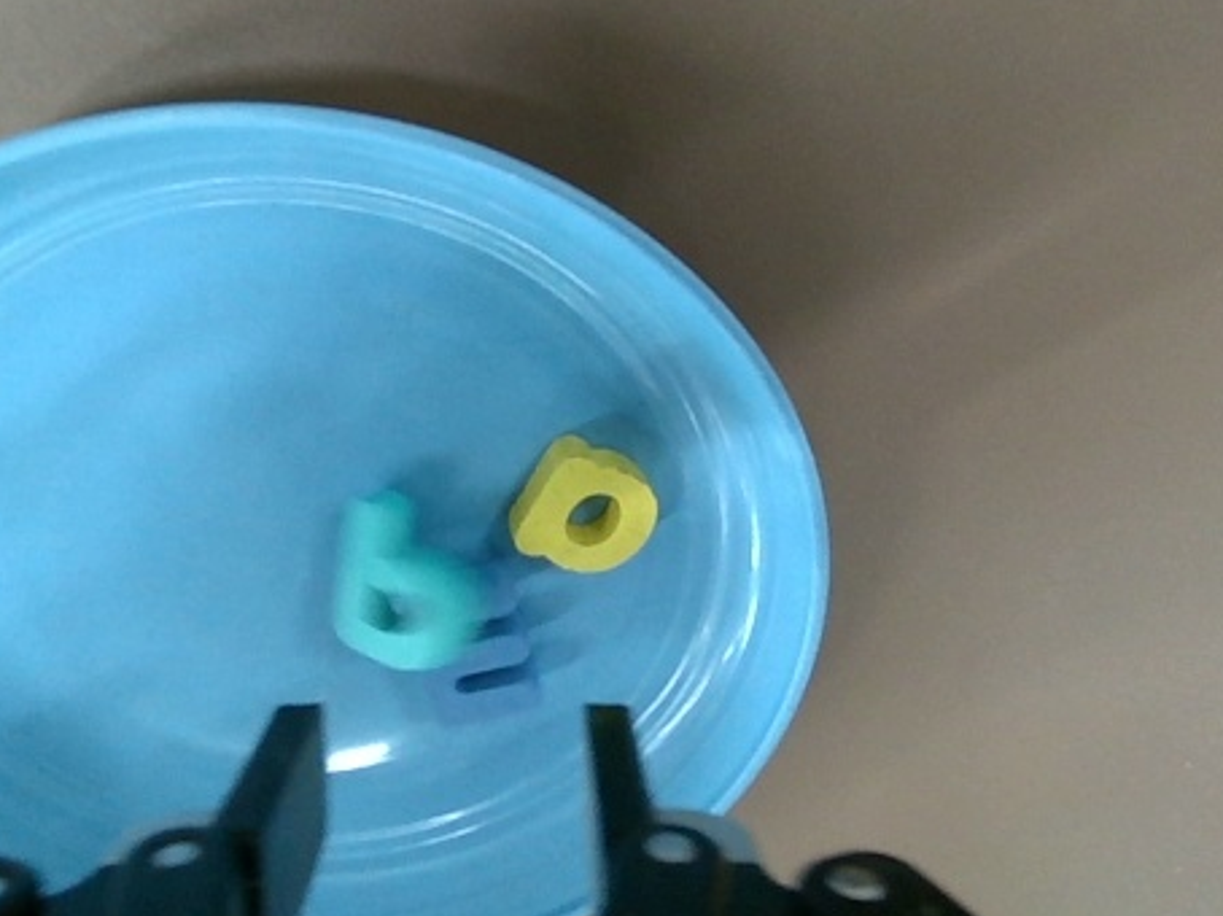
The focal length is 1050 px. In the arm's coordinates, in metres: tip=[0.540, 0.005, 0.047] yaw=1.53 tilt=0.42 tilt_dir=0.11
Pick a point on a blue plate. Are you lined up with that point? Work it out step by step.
Blue plate: pixel (28, 456)
Where the gripper would land: (447, 586)
Offset right in the image ~ -0.074 m
Offset up in the image ~ 0.030 m
Image right, in the arm's axes = (cos(yaw), sin(yaw)) = (cos(1.53), sin(1.53)) = (0.041, 0.999)
Image up, in the arm's axes = (-sin(yaw), cos(yaw)) = (-0.999, 0.041)
Move = offset right * image right + offset up * image up = -0.074 * (0.041, 0.999) + 0.030 * (-0.999, 0.041) = (-0.033, -0.073) m
New position = tip + move = (0.540, 0.005) + (-0.033, -0.073) = (0.507, -0.068) m
Length of the move = sqrt((-0.033)**2 + (-0.073)**2) = 0.080 m
Lined up (within 0.02 m)? 0.080 >= 0.02, so no
